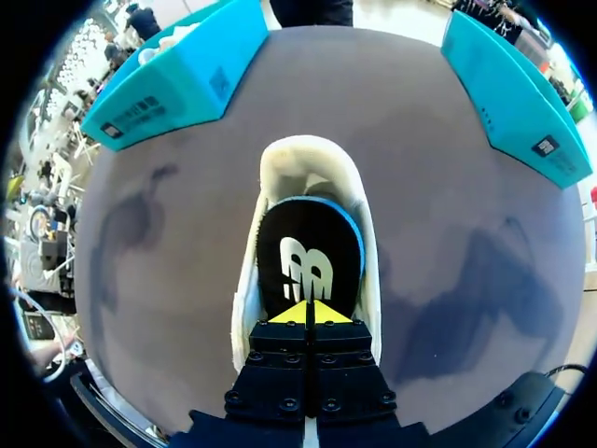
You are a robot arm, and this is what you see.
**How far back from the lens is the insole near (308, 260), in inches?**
3.9 in

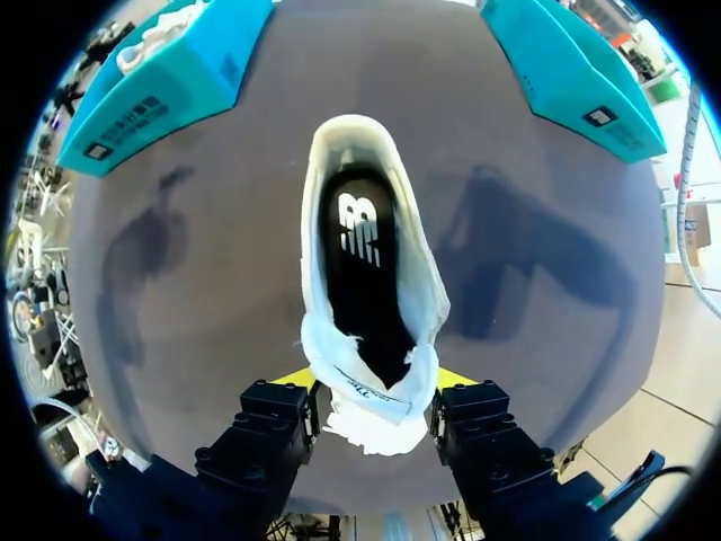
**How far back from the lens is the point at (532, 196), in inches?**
9.3 in

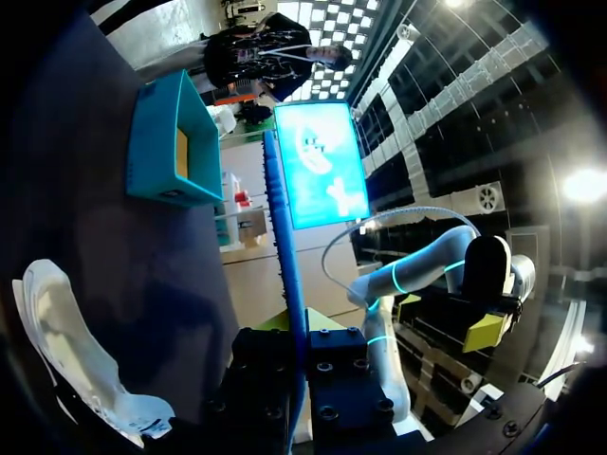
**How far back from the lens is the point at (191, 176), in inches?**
25.8 in

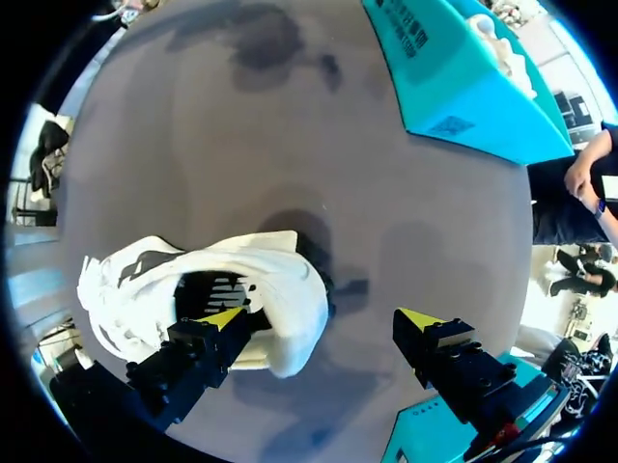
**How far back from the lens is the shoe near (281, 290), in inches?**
3.6 in

